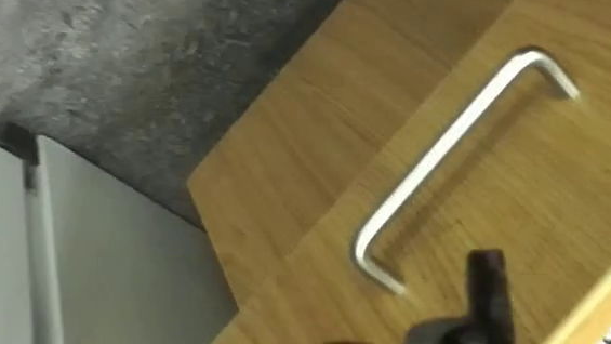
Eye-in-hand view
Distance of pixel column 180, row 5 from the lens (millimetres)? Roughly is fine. 1037
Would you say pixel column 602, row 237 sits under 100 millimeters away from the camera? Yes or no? No
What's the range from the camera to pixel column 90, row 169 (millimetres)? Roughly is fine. 1050
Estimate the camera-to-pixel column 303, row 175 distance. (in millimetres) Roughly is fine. 790
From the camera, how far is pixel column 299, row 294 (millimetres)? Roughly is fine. 355
